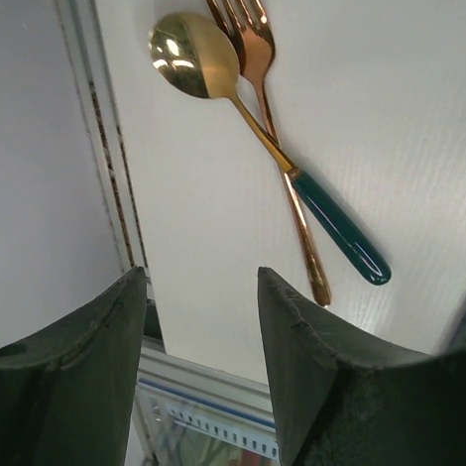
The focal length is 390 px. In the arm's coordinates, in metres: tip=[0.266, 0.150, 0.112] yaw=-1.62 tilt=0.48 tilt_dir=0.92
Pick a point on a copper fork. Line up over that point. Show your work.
Copper fork: at (246, 27)
Going straight down, the gripper lands at: (269, 170)
Error right in the image ≈ -0.016 m
Error up in the image ≈ 0.074 m
Image right, in the arm's axes = (cos(yaw), sin(yaw)) = (cos(-1.62), sin(-1.62)) = (-0.049, -0.999)
Image up, in the arm's axes = (-sin(yaw), cos(yaw)) = (0.999, -0.049)
Move = error right * image right + error up * image up = -0.016 * (-0.049, -0.999) + 0.074 * (0.999, -0.049) = (0.075, 0.012) m
New position = tip + move = (0.266, 0.150) + (0.075, 0.012) = (0.341, 0.162) m
Distance to move = sqrt(0.075^2 + 0.012^2) = 0.076 m
Lined up to begin with (within 0.02 m)? 0.076 >= 0.02, so no
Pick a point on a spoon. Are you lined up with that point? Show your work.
Spoon: at (193, 55)
Going straight down, the gripper lands at: (269, 170)
Error right in the image ≈ -0.034 m
Error up in the image ≈ 0.064 m
Image right, in the arm's axes = (cos(yaw), sin(yaw)) = (cos(-1.62), sin(-1.62)) = (-0.049, -0.999)
Image up, in the arm's axes = (-sin(yaw), cos(yaw)) = (0.999, -0.049)
Move = error right * image right + error up * image up = -0.034 * (-0.049, -0.999) + 0.064 * (0.999, -0.049) = (0.066, 0.031) m
New position = tip + move = (0.266, 0.150) + (0.066, 0.031) = (0.332, 0.181) m
Distance to move = sqrt(0.066^2 + 0.031^2) = 0.073 m
Lined up (within 0.02 m)? 0.073 >= 0.02, so no
